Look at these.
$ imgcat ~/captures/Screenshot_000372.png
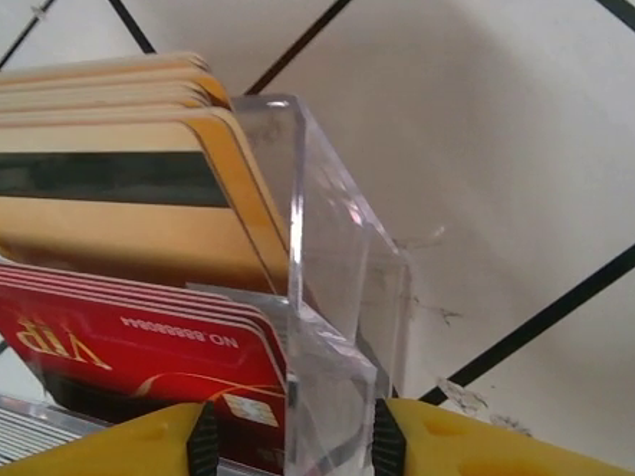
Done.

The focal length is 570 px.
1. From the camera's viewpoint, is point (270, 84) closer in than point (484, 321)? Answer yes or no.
no
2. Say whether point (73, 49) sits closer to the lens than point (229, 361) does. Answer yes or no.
no
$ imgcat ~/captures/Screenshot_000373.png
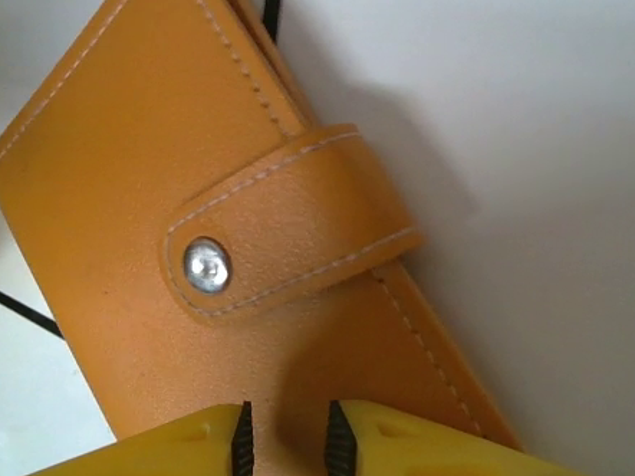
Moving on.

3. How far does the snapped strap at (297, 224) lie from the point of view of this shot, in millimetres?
around 85 mm
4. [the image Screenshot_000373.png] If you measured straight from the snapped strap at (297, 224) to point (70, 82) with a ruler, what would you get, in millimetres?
around 59 mm
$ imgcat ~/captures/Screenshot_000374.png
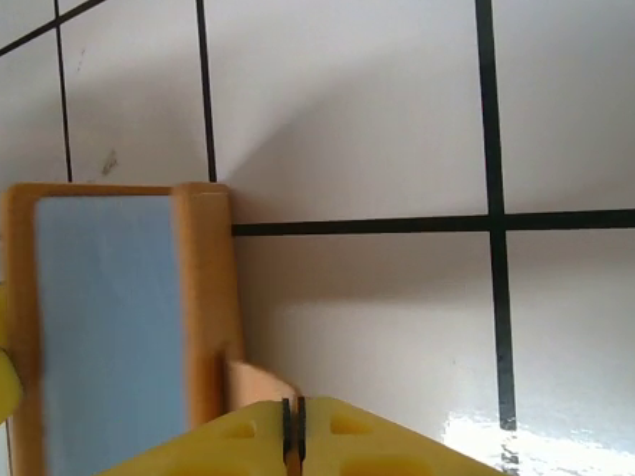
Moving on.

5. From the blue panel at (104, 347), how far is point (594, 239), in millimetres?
around 121 mm
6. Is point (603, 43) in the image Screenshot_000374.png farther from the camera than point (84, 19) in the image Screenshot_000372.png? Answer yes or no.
no
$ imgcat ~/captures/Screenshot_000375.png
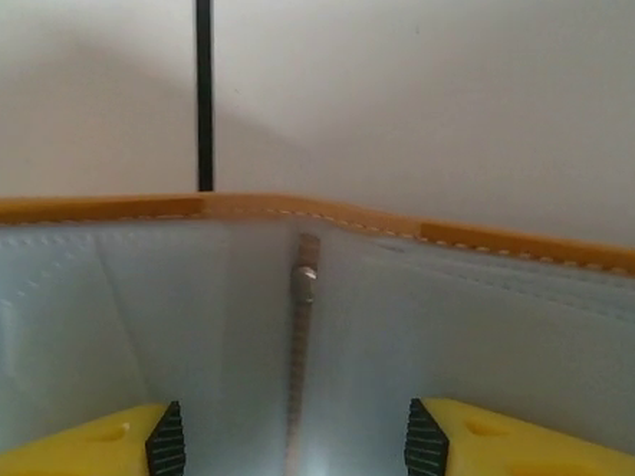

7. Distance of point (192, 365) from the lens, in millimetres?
around 101 mm
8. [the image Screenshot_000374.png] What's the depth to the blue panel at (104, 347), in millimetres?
around 147 mm
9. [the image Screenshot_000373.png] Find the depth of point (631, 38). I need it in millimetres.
around 75 mm
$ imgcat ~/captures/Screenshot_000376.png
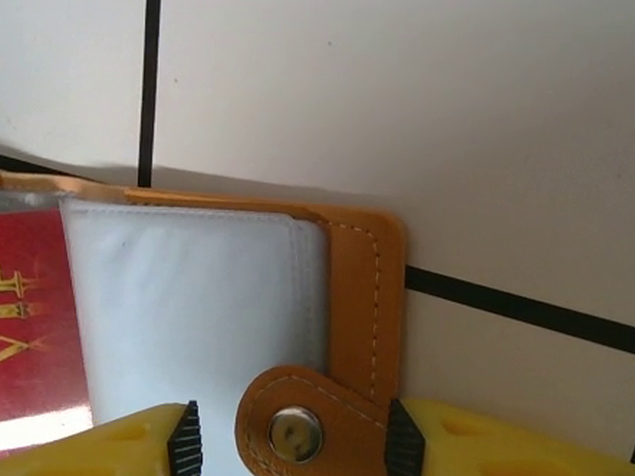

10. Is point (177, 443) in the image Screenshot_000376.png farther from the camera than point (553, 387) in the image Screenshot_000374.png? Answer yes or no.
no
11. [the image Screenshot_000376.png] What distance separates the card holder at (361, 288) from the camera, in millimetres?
around 96 mm
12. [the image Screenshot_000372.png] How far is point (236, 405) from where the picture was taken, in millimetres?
around 116 mm
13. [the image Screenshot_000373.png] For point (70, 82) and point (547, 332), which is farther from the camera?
point (70, 82)
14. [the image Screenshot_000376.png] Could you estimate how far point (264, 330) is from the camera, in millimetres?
around 103 mm
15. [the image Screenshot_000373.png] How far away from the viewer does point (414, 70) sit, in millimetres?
around 90 mm
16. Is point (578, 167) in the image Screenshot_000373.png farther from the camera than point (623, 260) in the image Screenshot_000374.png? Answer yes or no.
no
